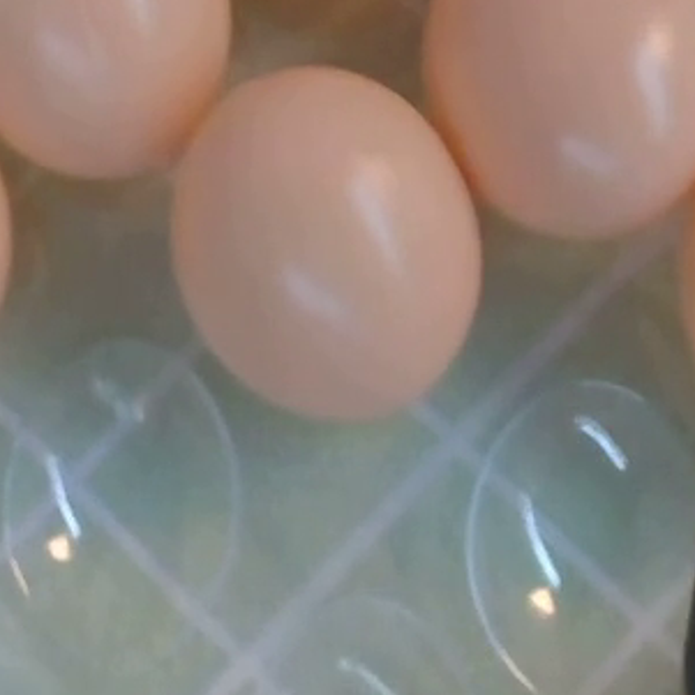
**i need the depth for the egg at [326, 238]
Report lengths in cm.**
17.8 centimetres.

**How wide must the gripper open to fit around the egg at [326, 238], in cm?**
4.1 centimetres.

